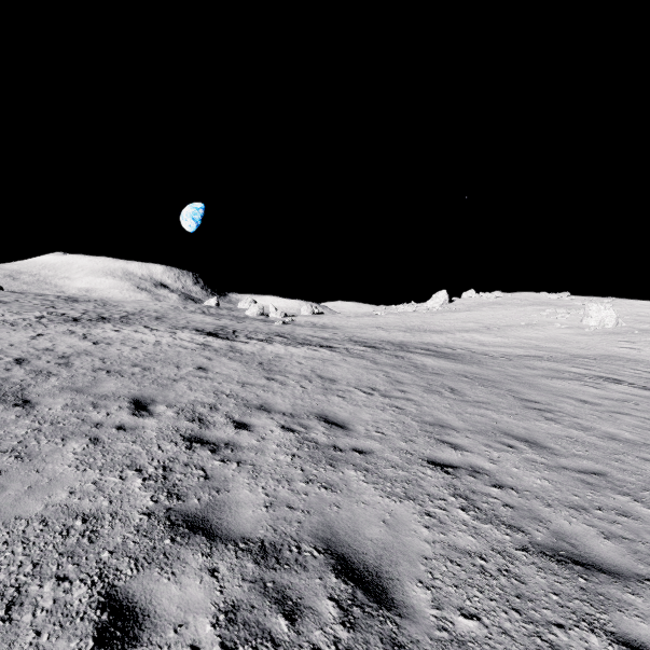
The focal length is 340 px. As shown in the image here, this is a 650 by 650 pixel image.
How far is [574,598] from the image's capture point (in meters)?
3.28

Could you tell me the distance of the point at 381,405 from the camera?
9.02 meters

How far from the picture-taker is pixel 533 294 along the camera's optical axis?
53770mm

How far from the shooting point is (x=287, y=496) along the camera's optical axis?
441 cm

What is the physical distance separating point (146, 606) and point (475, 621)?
2.64m

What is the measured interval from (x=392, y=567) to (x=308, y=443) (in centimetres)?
290

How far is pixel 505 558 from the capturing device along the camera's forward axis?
372cm

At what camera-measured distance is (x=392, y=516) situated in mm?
4234

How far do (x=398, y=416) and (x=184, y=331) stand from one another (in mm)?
17063

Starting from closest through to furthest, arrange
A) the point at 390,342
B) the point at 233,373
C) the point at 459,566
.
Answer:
1. the point at 459,566
2. the point at 233,373
3. the point at 390,342

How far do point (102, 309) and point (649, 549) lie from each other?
136 feet

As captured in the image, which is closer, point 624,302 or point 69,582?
point 69,582

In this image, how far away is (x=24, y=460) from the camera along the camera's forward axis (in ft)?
14.8

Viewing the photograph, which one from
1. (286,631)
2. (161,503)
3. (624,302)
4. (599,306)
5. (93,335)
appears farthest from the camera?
(624,302)

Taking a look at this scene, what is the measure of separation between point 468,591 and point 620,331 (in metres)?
38.7

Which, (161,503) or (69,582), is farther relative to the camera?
(161,503)

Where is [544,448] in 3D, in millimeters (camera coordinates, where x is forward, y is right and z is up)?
(7130, 4458, -2521)

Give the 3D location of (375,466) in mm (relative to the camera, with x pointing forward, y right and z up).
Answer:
(5541, 799, -2246)

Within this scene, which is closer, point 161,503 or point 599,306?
point 161,503

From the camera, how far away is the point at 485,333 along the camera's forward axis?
34520mm

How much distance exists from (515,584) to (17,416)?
7551 mm

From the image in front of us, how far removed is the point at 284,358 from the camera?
1473 centimetres

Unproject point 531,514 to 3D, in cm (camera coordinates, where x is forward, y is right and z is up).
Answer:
(464, 272, -250)
